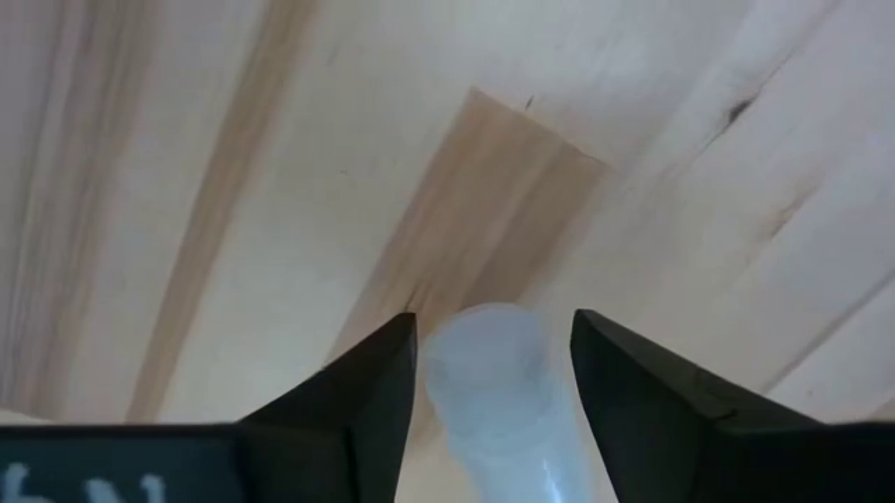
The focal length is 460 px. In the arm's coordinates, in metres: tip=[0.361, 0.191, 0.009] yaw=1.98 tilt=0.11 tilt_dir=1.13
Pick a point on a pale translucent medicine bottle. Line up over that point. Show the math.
Pale translucent medicine bottle: pixel (488, 380)
Where the gripper would land: (488, 304)
Error right in the picture: about 0.000 m
Error up in the picture: about -0.015 m
Picture right, in the arm's axes = (cos(yaw), sin(yaw)) = (cos(1.98), sin(1.98)) = (-0.398, 0.917)
Picture up, in the arm's axes = (-sin(yaw), cos(yaw)) = (-0.917, -0.398)
Move = error right * picture right + error up * picture up = 0.000 * (-0.398, 0.917) + (-0.015) * (-0.917, -0.398) = (0.014, 0.006) m
New position = tip + move = (0.361, 0.191) + (0.014, 0.006) = (0.375, 0.197) m
Distance to move = sqrt(0.014^2 + 0.006^2) = 0.015 m
Already lined up (within 0.02 m)? 0.015 < 0.02, so yes
